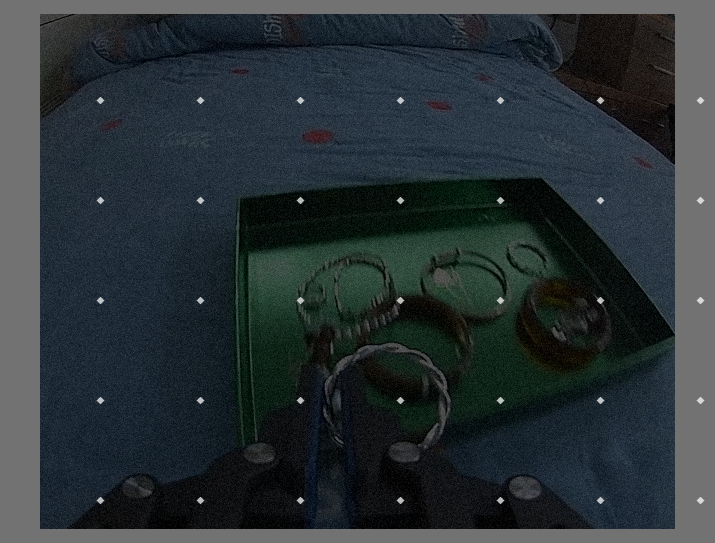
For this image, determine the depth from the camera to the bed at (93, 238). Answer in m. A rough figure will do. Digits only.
0.32
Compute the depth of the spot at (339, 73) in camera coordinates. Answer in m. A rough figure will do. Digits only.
0.73
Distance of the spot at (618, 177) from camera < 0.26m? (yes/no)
no
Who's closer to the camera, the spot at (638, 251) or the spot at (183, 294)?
spot at (183, 294)
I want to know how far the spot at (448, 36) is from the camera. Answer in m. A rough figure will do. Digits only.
1.00
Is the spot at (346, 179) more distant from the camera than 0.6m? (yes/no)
no
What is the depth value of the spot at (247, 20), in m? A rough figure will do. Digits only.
0.90
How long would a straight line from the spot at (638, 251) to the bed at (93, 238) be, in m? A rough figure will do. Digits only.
0.56
